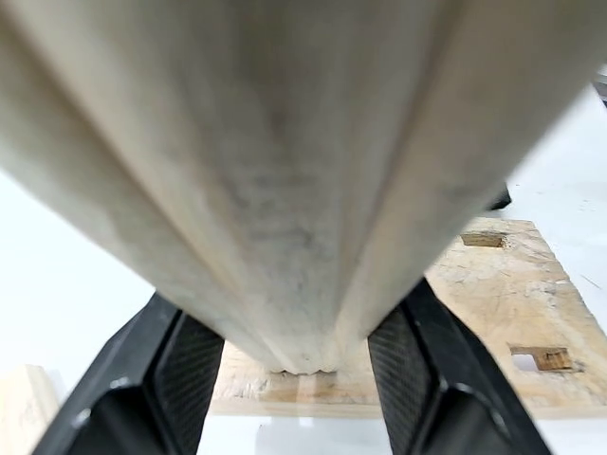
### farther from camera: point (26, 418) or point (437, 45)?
point (26, 418)

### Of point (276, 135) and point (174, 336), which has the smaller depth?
point (276, 135)

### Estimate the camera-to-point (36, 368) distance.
150 mm

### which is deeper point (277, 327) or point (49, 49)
point (277, 327)

